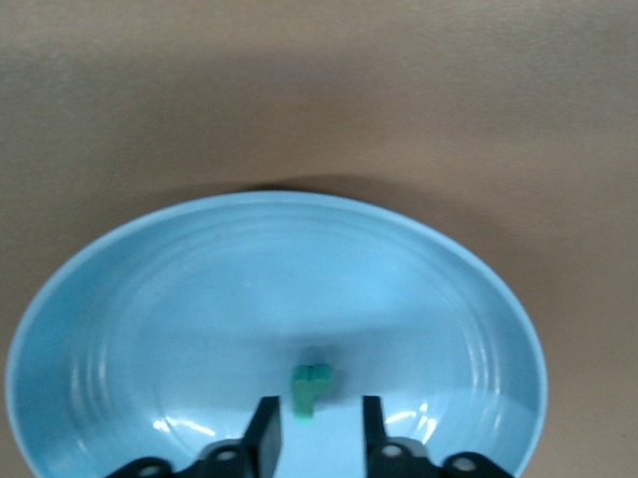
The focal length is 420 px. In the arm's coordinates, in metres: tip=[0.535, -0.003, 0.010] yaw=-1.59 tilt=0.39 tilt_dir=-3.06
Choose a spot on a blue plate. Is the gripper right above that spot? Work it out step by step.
Blue plate: pixel (149, 349)
Spot straight below the gripper: (321, 399)
Error right in the image ≈ -0.067 m
Error up in the image ≈ 0.026 m
Image right, in the arm's axes = (cos(yaw), sin(yaw)) = (cos(-1.59), sin(-1.59)) = (-0.019, -1.000)
Image up, in the arm's axes = (-sin(yaw), cos(yaw)) = (1.000, -0.019)
Move = error right × image right + error up × image up = -0.067 × (-0.019, -1.000) + 0.026 × (1.000, -0.019) = (0.027, 0.067) m
Goal = tip + move = (0.535, -0.003) + (0.027, 0.067) = (0.562, 0.064) m
Length of the move = √(0.027² + 0.067²) = 0.072 m
Lined up (within 0.02 m)? 0.072 ≥ 0.02, so no
